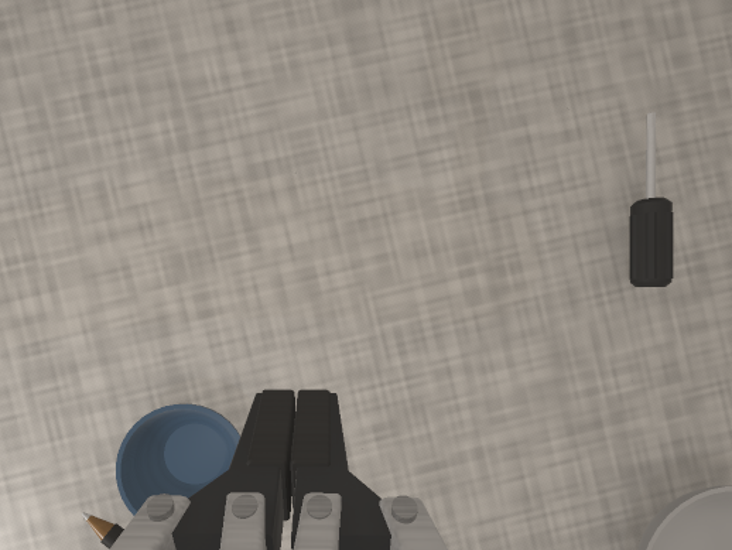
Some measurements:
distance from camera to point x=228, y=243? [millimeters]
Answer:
279mm
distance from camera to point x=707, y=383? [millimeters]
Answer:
316mm
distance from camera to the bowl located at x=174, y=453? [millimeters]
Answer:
263mm
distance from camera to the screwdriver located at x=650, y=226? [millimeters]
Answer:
294mm
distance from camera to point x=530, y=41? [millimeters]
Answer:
314mm
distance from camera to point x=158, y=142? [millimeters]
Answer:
277mm
